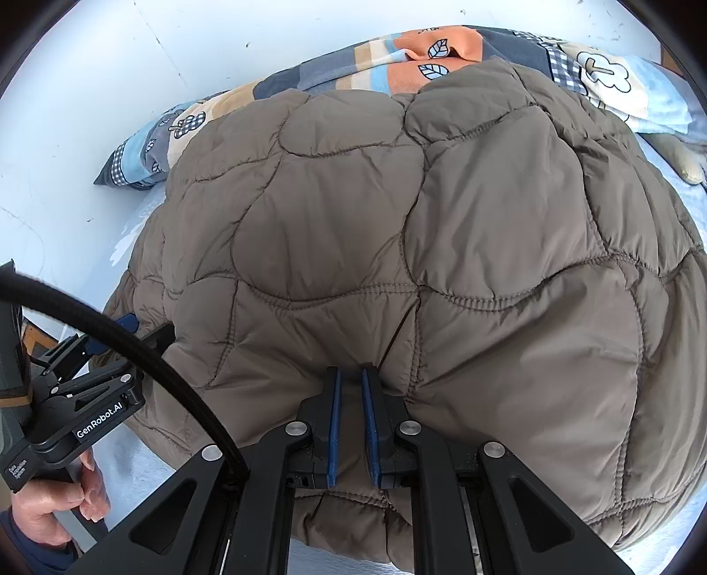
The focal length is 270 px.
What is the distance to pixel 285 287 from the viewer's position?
0.408 ft

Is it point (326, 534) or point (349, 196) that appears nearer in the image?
point (326, 534)

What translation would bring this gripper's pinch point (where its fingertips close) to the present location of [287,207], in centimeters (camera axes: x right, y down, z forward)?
(-3.3, -8.6, 0.2)

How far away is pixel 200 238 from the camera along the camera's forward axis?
14.5 cm

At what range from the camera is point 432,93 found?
13.4cm

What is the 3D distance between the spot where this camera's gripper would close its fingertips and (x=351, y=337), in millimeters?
27

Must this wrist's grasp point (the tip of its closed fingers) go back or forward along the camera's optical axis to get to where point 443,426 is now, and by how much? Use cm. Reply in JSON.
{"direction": "back", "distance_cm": 3.4}

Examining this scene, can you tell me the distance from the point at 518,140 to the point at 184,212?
20.9 centimetres

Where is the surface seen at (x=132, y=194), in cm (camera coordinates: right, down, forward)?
(-73.0, -36.4, 64.4)

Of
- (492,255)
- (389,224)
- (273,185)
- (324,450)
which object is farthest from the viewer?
(273,185)

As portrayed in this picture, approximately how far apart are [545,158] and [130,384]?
0.742 feet

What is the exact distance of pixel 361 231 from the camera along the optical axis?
12.0 cm

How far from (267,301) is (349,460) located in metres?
0.080

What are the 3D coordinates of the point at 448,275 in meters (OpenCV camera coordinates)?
(0.040, -0.011, 0.104)

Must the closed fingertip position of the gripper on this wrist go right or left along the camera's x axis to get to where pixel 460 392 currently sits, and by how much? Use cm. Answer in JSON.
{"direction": "right", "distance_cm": 4.2}

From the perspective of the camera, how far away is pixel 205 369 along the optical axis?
0.392ft

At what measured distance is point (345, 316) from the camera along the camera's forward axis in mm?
115

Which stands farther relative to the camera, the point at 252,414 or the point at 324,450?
the point at 252,414

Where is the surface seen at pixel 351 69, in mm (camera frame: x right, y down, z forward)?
(4, -404, 341)

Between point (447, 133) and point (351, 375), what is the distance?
0.443 ft

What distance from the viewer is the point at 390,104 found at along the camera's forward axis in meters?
0.152

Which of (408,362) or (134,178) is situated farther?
(134,178)

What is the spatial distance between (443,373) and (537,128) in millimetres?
127

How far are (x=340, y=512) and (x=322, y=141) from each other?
7.67 inches

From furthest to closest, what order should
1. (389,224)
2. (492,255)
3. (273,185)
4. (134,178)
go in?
1. (134,178)
2. (273,185)
3. (389,224)
4. (492,255)

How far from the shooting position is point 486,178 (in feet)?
0.324

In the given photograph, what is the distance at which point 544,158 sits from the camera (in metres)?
0.084
